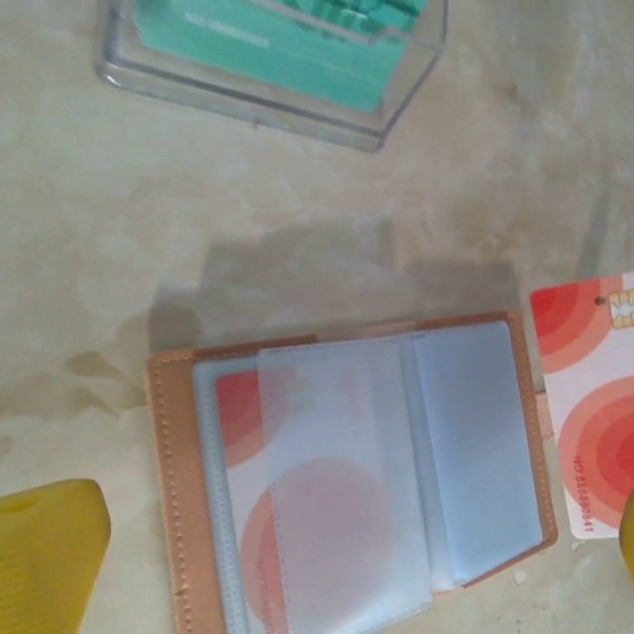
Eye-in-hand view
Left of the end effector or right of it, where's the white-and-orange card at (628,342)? Pretty sure it's right.
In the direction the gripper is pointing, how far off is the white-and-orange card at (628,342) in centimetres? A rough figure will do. 7 centimeters along the approach axis.
